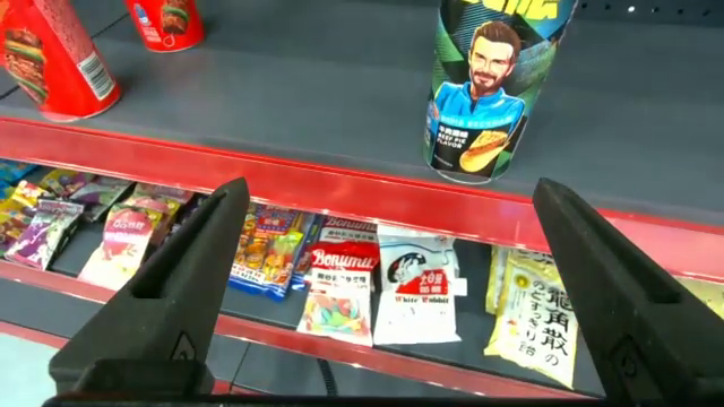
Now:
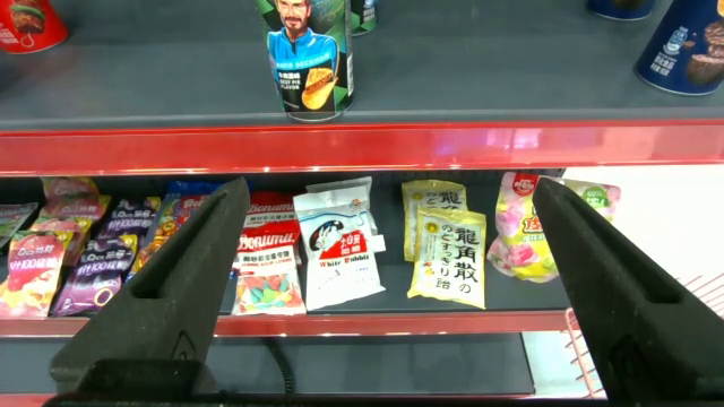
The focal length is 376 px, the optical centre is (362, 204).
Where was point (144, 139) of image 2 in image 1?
[271, 168]
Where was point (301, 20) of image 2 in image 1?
[495, 79]
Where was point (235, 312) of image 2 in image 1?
[301, 329]
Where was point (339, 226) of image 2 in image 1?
[422, 261]
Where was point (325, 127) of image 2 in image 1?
[475, 191]
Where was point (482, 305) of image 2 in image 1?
[569, 384]
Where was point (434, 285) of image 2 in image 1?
[517, 348]
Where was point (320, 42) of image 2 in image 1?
[508, 104]
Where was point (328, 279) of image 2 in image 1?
[401, 316]
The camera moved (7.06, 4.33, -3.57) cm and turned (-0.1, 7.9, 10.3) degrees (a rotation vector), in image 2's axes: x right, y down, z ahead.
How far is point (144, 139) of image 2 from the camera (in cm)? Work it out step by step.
Match in image 1: (271, 168)
Lens distortion: small
Without the rotation = (271, 168) rotated by (0.1, -7.9, -10.3) degrees = (209, 188)
Parallax in x = 209 - 144 = 65 px
Pixels from centre = 209 - 362 = -153 px
Depth = (focal length · move right - pixels from centre · move ahead) / parallax = (376 · 7.06 - (-153) · (-3.57)) / 65 = (2654.56 - 546.21) / 65 = 2108.35 / 65 = 32.4 cm
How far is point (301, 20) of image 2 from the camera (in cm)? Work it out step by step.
Match in image 1: (495, 79)
Lens distortion: small
Without the rotation = (495, 79) rotated by (0.1, -7.9, -10.3) degrees = (416, 66)
Parallax in x = 416 - 301 = 115 px
Pixels from centre = 416 - 362 = 54 px
Depth = (focal length · move right - pixels from centre · move ahead) / parallax = (376 · 7.06 - 54 · (-3.57)) / 115 = (2654.56 - (-192.78)) / 115 = 2847.34 / 115 = 24.8 cm
